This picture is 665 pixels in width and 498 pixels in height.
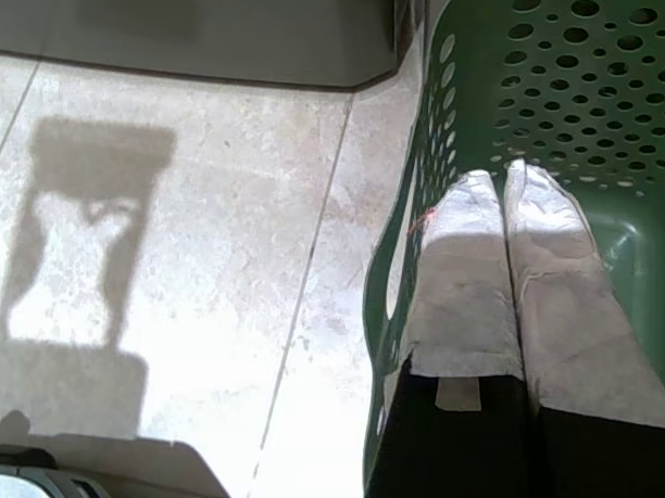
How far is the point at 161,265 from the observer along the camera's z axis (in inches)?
27.82

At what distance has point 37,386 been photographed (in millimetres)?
684

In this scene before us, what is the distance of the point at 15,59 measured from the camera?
0.790 m

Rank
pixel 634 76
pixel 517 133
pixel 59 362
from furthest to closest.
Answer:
pixel 59 362 → pixel 517 133 → pixel 634 76

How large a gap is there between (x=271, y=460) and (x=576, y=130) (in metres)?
0.392

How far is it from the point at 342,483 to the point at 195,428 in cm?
14.1

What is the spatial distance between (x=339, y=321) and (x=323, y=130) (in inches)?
7.93

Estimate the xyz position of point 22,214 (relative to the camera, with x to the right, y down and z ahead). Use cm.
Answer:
(-29.7, -3.5, 73.7)

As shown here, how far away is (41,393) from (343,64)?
408 millimetres

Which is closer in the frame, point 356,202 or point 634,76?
point 634,76

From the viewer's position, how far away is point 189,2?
0.623 m

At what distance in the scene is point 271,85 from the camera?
74.7cm

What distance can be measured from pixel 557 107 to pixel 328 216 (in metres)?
0.253

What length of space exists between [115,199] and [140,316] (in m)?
0.124

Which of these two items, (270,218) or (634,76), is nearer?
(634,76)

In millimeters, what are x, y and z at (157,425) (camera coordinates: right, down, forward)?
(-151, 156, 661)

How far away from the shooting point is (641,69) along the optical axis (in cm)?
48.7

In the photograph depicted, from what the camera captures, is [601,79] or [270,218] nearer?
[601,79]

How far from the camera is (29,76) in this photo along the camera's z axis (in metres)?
0.785

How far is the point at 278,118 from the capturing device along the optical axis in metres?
0.742

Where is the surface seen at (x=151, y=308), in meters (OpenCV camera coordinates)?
(-0.165, 0.055, 0.694)

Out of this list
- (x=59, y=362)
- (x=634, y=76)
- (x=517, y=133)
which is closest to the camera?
(x=634, y=76)

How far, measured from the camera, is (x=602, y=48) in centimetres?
48.3
